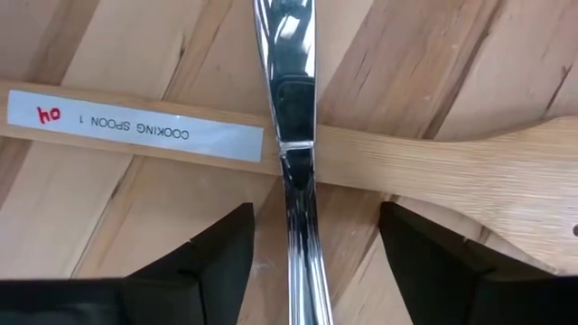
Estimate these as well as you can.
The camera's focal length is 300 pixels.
To place a cup beside the silver knife near (296, 135) on the side away from the slotted wooden spoon near (424, 162), should it go right or left of the silver knife near (296, 135) in the image?
=> Left
If a scanner read the photo column by column starting from the right, which would it reach first: the silver knife near (296, 135) or the slotted wooden spoon near (424, 162)?
=> The slotted wooden spoon
